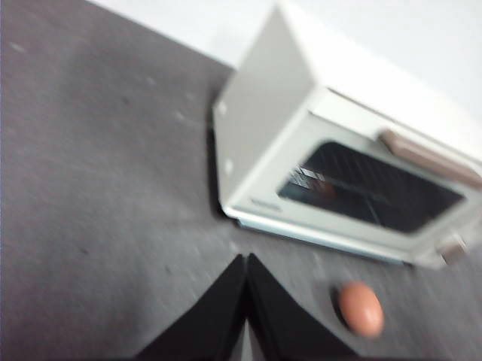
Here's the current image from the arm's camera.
| hand move to the egg at pixel column 360, row 308 | 12 centimeters to the right, 19 centimeters down, 20 centimeters forward. |
